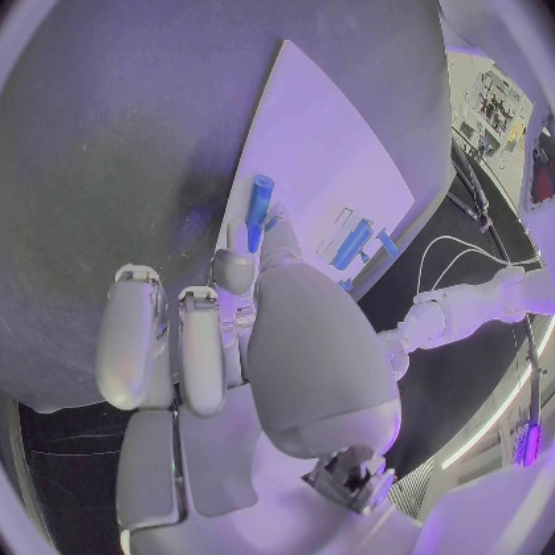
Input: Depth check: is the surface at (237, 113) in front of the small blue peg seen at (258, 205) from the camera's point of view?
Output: yes
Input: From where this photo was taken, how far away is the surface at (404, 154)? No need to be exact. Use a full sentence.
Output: The estimated depth of the surface at (404, 154) from the camera is 18 cm.
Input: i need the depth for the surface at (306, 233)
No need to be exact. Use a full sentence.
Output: Relative to the camera, the surface at (306, 233) sits at a depth of 18 cm.
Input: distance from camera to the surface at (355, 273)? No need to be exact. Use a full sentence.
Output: The surface at (355, 273) appears at a camera distance of 39 cm.
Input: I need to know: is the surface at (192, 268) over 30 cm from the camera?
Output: no
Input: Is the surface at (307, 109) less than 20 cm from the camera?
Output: yes
